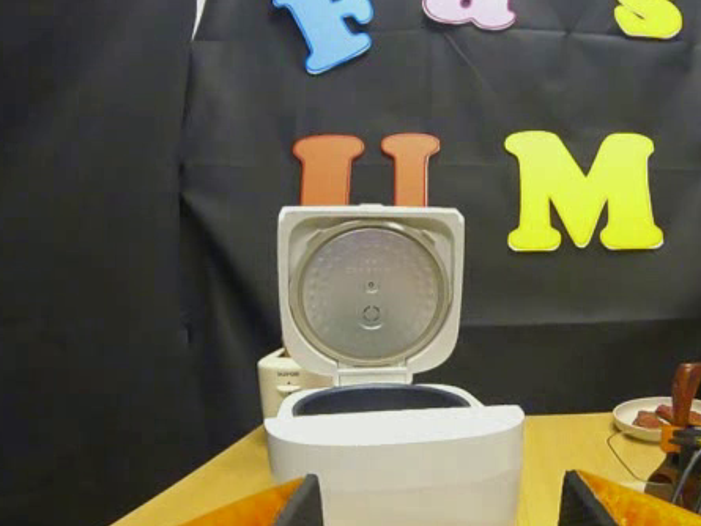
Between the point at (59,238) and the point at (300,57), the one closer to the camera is the point at (59,238).
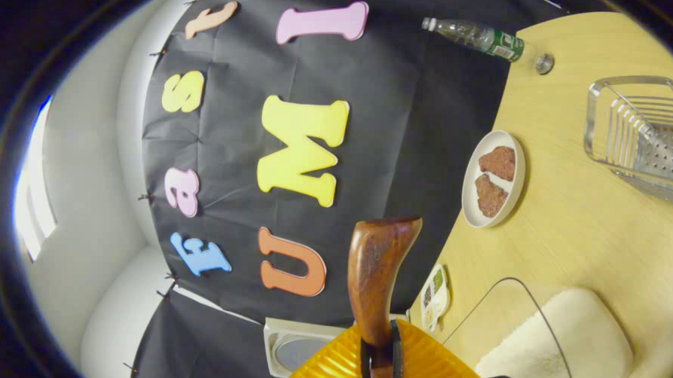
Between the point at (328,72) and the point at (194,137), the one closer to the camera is the point at (328,72).
